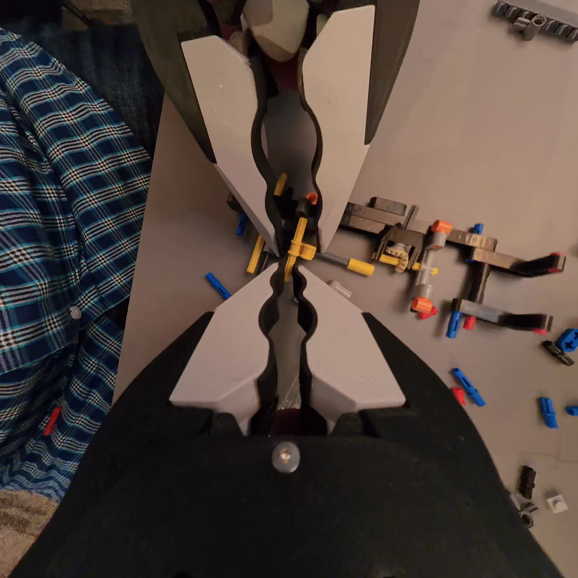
Is it the case that the yellow connector @ (306, 250) is closer to the camera than the surface at (120, 107)? Format: JSON
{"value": true}
Checking: how far is the grey axle @ (335, 259) from my camera right now (millimeters)? Format: JSON
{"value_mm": 158}
Please report the distance between the lens and the grey beam @ (531, 22). [millimeters] Format: JSON
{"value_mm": 148}
What distance is the surface at (237, 179) from the camera at (millimeters)? Format: JSON
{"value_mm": 118}
Find the distance between the surface at (41, 284) and the camera. [millimeters] Format: JSON
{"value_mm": 131}
For this image, determine the depth of the surface at (460, 271). [millimeters] Format: JSON
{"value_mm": 154}
distance the grey axle @ (335, 259) and the surface at (237, 179)
[millimeters] Format: JSON
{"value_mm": 76}
